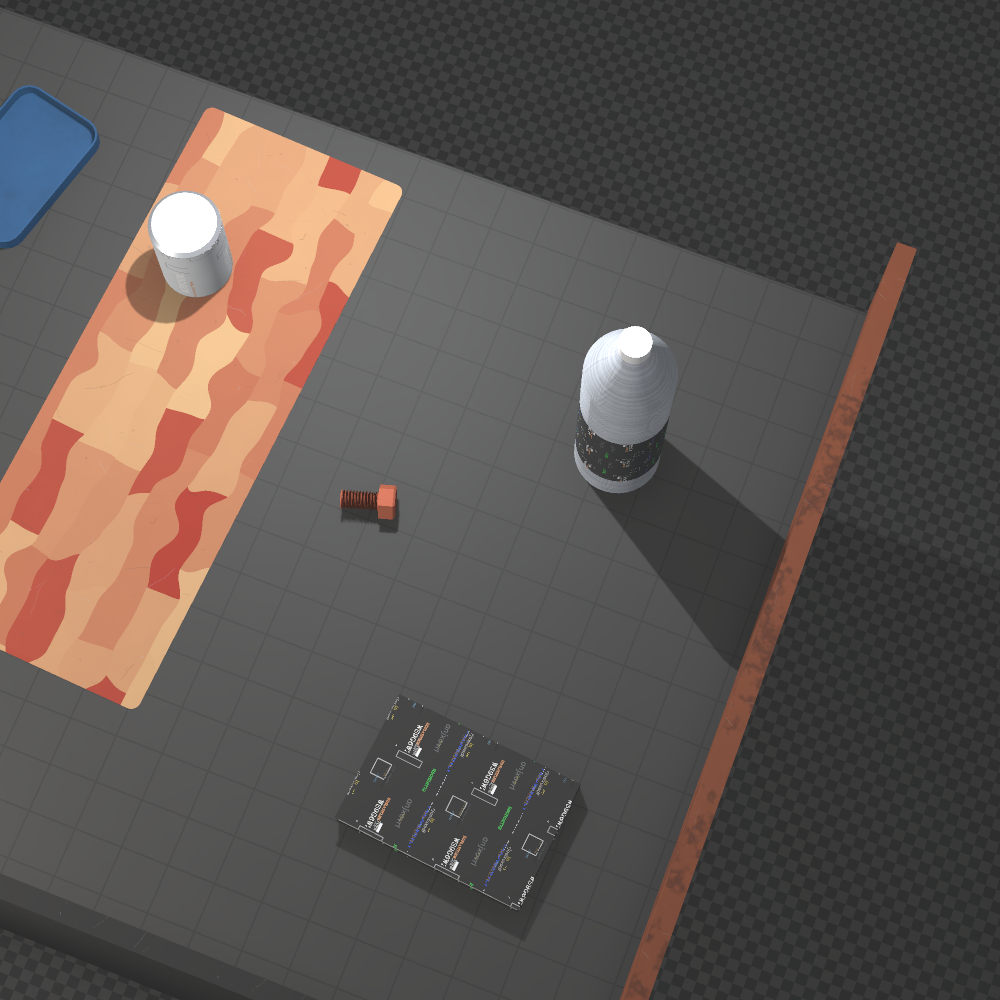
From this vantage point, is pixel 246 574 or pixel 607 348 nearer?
pixel 607 348

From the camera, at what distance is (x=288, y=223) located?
2.336 m

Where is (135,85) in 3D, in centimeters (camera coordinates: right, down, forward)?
(-39.2, -44.6, 238.4)

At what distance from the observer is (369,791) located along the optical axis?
84.14 inches

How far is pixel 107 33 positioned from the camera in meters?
3.360

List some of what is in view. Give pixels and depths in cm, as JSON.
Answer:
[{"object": "bottle", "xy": [624, 409], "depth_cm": 202.1}, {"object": "book", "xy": [458, 802], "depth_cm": 213.4}]

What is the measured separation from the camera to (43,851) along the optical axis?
214.2cm

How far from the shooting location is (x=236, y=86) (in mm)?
3334

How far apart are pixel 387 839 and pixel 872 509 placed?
123.9cm

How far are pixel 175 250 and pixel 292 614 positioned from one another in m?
0.381

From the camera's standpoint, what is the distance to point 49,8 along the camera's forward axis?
3.372 metres

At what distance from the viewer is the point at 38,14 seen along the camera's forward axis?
3369 millimetres

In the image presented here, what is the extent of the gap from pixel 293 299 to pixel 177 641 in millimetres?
381

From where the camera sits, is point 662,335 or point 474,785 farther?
point 662,335

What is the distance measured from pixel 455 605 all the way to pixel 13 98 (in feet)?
2.399

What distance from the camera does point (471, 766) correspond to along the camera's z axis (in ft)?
7.036

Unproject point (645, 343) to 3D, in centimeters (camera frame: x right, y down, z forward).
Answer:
(12.9, -13.9, 196.5)

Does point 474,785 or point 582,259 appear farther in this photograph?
point 582,259
